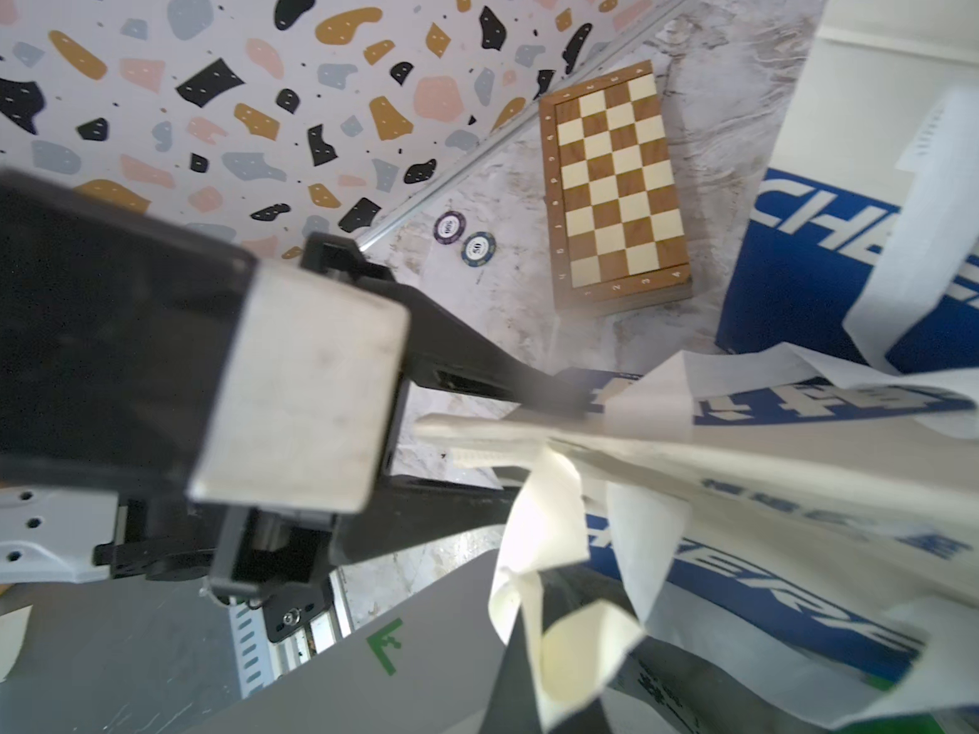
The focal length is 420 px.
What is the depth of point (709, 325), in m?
0.358
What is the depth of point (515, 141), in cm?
49.4
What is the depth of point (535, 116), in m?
0.509
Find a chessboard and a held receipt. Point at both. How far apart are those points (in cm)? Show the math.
Chessboard: pixel (616, 187), depth ≈ 39.4 cm
Held receipt: pixel (570, 655), depth ≈ 7.2 cm
Difference across the image ≈ 21.5 cm
Depth difference = 39.4 − 7.2 = 32.2 cm
Total distance = √(difference across the image² + depth difference²) = √(21.5² + 32.2²) = 38.7 cm
